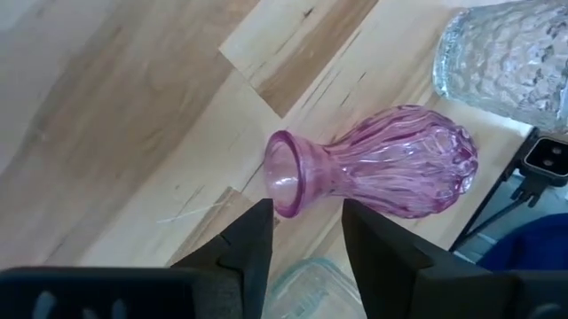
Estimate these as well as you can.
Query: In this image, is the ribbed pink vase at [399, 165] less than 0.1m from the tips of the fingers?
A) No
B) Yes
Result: B
